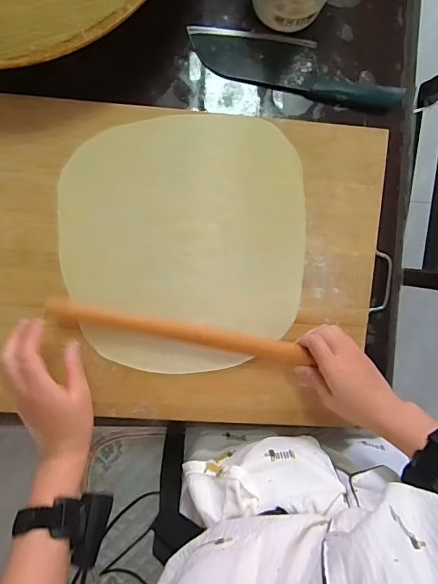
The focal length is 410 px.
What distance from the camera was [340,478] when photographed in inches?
18.61

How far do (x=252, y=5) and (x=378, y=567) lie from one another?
600 millimetres

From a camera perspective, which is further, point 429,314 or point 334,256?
point 429,314

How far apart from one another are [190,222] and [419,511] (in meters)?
0.393

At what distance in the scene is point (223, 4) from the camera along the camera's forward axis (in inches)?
20.90

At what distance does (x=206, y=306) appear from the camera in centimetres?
54.6

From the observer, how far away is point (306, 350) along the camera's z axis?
507mm

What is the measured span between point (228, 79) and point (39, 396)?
17.87 inches

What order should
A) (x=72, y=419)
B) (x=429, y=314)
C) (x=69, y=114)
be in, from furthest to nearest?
(x=429, y=314), (x=69, y=114), (x=72, y=419)

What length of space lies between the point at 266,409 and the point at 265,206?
0.916 ft

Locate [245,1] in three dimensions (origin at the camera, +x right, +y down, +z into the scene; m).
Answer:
(0.035, -0.376, 0.530)

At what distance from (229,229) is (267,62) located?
22.8cm

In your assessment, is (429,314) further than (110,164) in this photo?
Yes

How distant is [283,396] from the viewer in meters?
0.570

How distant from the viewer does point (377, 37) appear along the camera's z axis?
1.846ft

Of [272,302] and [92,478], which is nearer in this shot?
[272,302]

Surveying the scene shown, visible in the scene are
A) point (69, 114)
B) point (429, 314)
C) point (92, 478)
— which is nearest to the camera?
point (69, 114)

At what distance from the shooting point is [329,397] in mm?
483

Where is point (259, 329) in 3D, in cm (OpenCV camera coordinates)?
(5.5, 5.0, 55.1)

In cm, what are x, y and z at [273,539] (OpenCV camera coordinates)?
(4.1, 18.6, 30.7)

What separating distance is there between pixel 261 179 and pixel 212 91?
0.139m

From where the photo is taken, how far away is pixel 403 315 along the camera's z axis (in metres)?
1.641

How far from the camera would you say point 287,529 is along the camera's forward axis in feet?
1.058
